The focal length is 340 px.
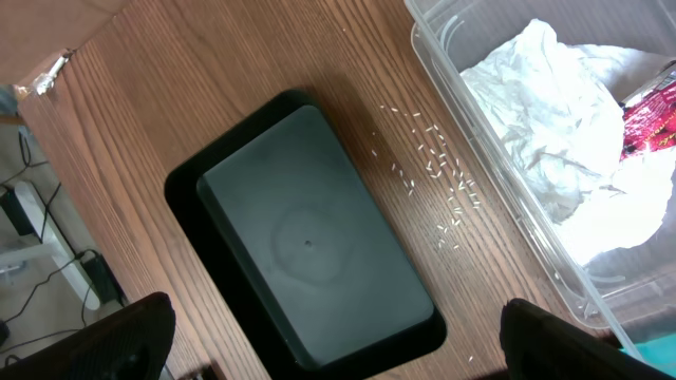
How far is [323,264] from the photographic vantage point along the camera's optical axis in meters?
0.36

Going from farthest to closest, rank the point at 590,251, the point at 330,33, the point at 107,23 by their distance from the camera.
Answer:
the point at 107,23, the point at 330,33, the point at 590,251

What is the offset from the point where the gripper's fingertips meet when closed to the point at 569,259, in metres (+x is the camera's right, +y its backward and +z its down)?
(0.160, -0.140, 0.013)

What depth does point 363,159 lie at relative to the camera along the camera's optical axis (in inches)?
13.53

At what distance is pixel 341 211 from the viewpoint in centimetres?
35.3

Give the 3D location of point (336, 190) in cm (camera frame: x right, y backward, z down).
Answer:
(-0.3, -35.2, -0.1)

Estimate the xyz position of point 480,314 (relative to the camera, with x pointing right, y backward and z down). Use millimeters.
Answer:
(138, -336, 121)

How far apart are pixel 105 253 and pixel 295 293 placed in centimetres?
25.8

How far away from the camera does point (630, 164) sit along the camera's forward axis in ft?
0.82

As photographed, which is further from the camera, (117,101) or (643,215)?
(117,101)

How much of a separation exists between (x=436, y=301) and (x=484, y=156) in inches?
5.89

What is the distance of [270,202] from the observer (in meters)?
0.37

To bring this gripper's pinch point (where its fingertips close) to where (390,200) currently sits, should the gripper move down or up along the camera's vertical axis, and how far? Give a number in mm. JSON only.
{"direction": "up", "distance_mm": 25}

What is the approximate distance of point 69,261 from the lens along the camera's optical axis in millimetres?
1575

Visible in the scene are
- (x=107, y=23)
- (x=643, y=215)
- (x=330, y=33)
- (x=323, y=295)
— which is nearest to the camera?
(x=643, y=215)

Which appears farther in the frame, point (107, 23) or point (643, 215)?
point (107, 23)

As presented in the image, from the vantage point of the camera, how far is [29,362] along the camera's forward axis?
5.8 centimetres

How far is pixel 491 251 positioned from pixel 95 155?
466mm

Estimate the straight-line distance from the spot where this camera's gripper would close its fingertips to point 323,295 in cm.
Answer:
28.4

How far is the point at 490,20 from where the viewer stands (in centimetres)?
30.3

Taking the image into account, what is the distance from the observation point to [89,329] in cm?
7.0

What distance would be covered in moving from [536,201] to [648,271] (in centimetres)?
16.3

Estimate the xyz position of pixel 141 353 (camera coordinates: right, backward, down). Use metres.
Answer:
(-0.047, -0.081, 0.038)

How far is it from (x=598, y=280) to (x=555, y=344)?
29.9 cm

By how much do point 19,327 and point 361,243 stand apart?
2221 millimetres

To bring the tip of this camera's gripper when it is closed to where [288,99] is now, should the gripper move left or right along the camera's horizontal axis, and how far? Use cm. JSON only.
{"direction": "left", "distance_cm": 4.8}

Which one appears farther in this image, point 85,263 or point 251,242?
point 85,263
